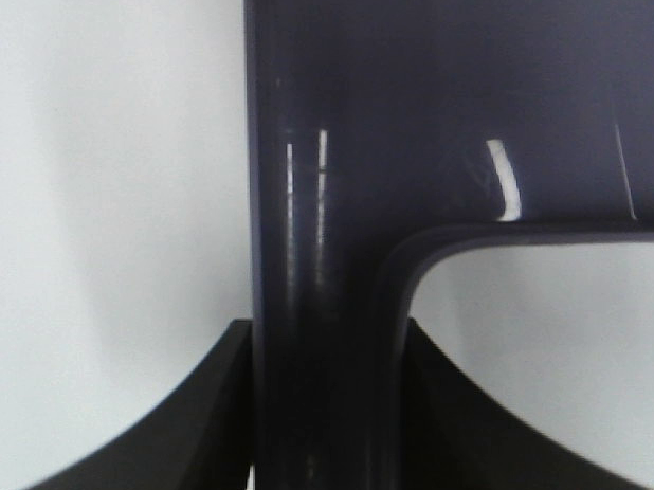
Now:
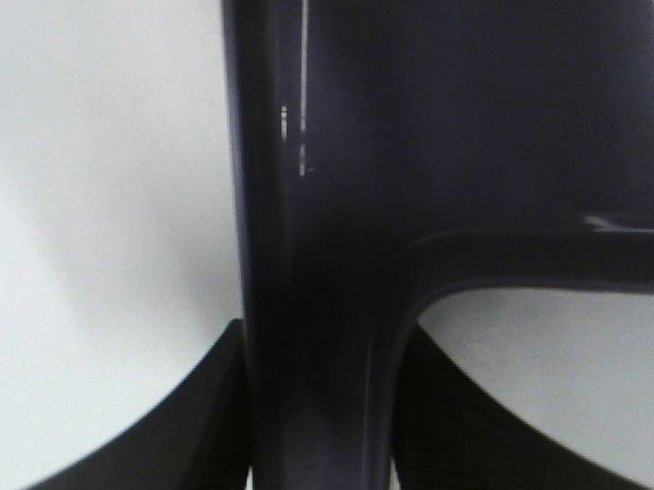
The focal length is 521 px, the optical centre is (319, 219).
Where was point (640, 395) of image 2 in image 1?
[581, 390]
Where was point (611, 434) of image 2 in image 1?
[557, 426]
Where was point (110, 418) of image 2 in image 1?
[119, 395]
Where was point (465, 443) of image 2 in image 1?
on the gripper
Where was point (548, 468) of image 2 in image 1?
on the gripper
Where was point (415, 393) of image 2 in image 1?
on the gripper
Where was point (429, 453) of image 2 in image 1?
on the gripper
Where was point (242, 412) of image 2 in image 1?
on the gripper
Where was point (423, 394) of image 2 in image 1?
on the gripper
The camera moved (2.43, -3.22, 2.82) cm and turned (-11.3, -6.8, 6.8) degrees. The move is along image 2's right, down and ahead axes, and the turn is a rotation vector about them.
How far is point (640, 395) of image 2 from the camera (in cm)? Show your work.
In image 1: (581, 390)
Lens distortion: small
With the camera's turn undone = (581, 390) rotated by (11.3, 6.8, -6.8) degrees = (665, 254)
Parallax in y = 254 - 395 = -141 px
Pixels from centre = 254 - 219 = 35 px
Depth = (focal length × move down - pixels from centre × move ahead) / parallax = (521 × (-3.22) - 35 × 2.82) / (-141) = (-1677.62 - 98.7) / (-141) = -1776.32 / (-141) = 12.6 cm
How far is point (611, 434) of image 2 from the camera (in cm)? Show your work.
In image 1: (557, 426)
Lens distortion: small
With the camera's turn undone = (557, 426) rotated by (11.3, 6.8, -6.8) degrees = (639, 291)
Parallax in y = 291 - 434 = -143 px
Pixels from centre = 291 - 219 = 72 px
Depth = (focal length × move down - pixels from centre × move ahead) / parallax = (521 × (-3.22) - 72 × 2.82) / (-143) = (-1677.62 - 203.04) / (-143) = -1880.66 / (-143) = 13.2 cm
